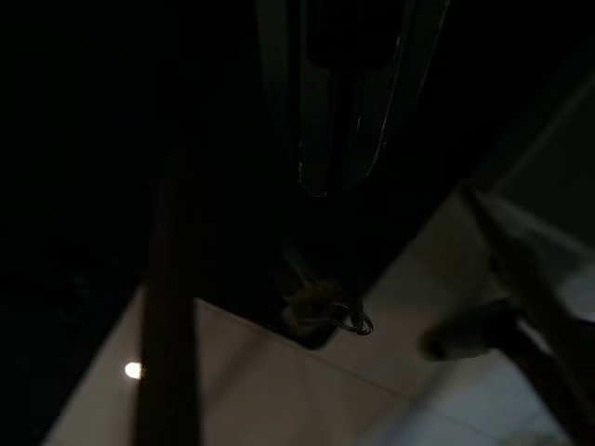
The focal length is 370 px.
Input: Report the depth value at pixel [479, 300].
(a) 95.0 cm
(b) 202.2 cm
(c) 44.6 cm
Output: (a)
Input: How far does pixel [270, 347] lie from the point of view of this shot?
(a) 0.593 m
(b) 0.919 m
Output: (b)
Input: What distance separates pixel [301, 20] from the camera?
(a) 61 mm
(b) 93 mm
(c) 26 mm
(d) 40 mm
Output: (a)
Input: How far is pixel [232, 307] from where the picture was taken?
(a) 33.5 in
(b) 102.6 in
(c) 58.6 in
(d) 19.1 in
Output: (a)
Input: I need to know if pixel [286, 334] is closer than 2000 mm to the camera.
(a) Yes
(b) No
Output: (a)
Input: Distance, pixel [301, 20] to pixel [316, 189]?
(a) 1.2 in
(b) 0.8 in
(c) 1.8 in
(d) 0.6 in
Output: (c)
